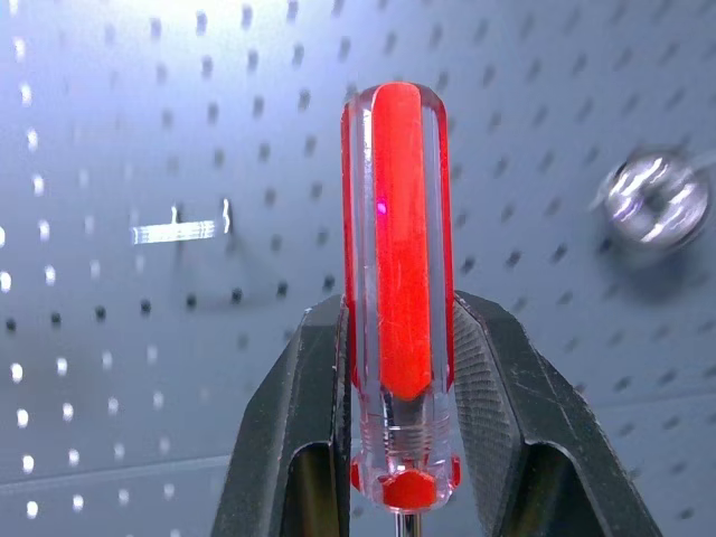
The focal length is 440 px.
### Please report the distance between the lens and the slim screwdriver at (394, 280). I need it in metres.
0.086 m

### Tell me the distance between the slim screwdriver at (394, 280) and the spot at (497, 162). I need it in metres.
0.178 m

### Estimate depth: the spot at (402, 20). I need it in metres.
0.240 m

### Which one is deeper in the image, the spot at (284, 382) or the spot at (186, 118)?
the spot at (186, 118)

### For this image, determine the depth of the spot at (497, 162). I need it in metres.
0.238 m

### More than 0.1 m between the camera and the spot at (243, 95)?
yes

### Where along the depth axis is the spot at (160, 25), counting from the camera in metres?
0.235 m

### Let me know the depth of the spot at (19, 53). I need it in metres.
0.232 m

